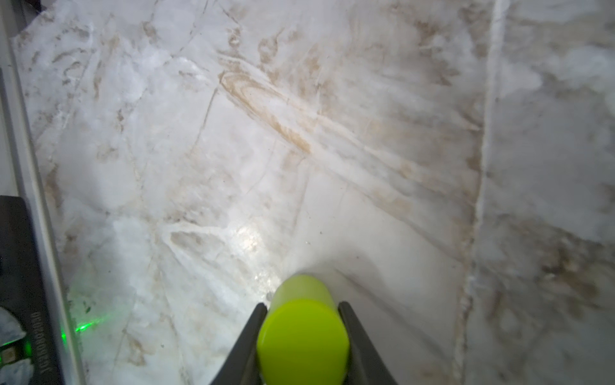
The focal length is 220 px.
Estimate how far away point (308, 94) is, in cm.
12.3
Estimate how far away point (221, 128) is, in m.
0.133
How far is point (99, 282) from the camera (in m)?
0.137
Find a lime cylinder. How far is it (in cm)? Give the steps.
Pixel: (302, 345)
Opposite edges: (260, 329), (345, 329)
Apparent size = 345 - 260 = 85 px
Actual size: about 2.8 cm
Distance = focal length * actual size / apparent size = 220 * 2.8 / 85 = 7.2 cm
